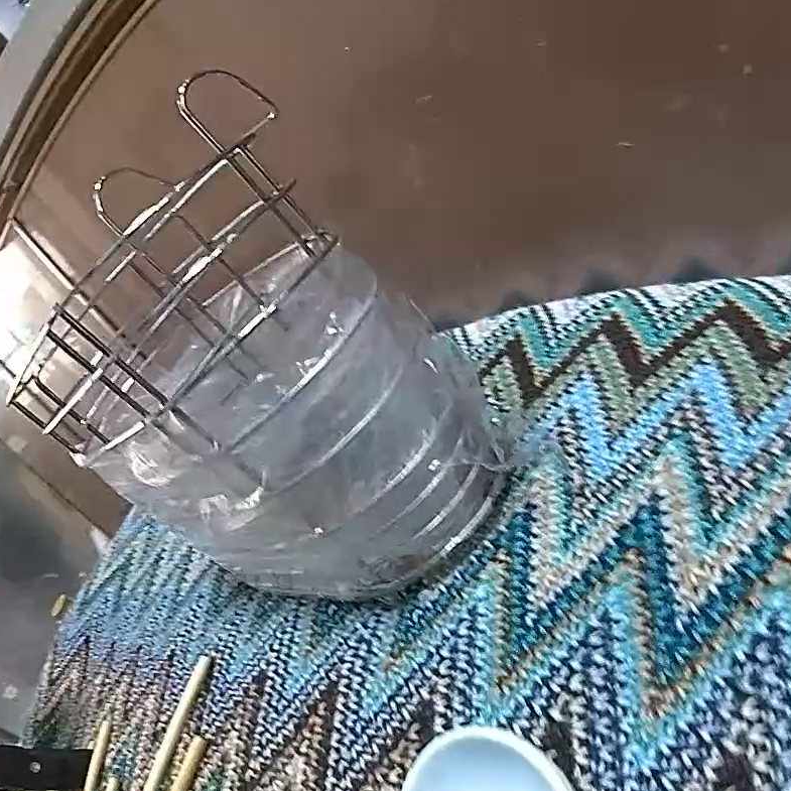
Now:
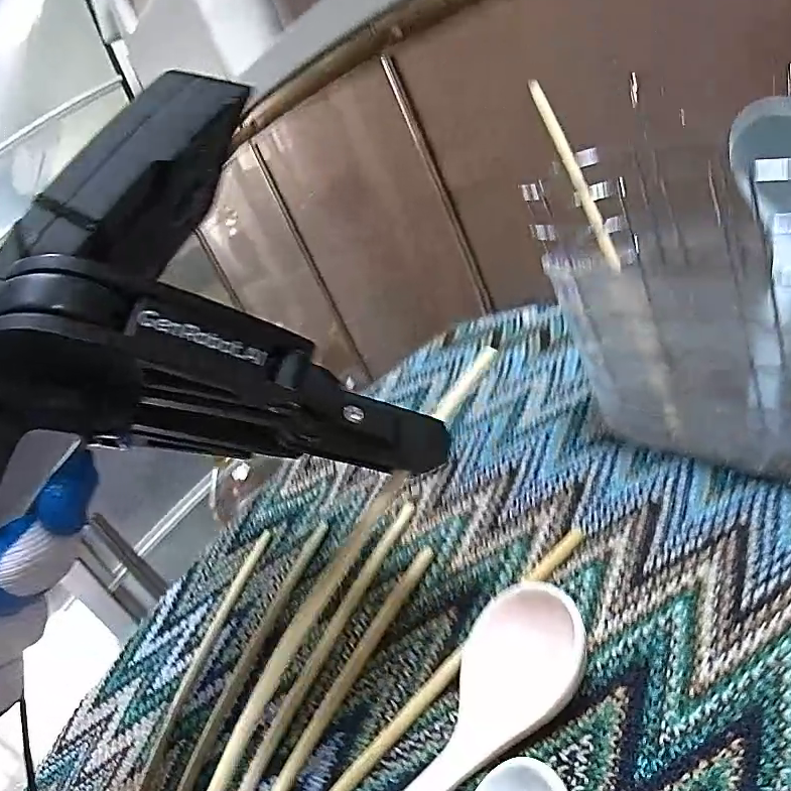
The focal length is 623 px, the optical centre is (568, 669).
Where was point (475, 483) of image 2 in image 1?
[145, 681]
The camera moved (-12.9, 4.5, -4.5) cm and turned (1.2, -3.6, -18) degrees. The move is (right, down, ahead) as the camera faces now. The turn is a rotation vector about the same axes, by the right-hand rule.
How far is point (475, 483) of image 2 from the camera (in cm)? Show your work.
Same point in image 1: (145, 681)
Lens distortion: too large to triangulate
Depth by eye ≈ 30.0 cm
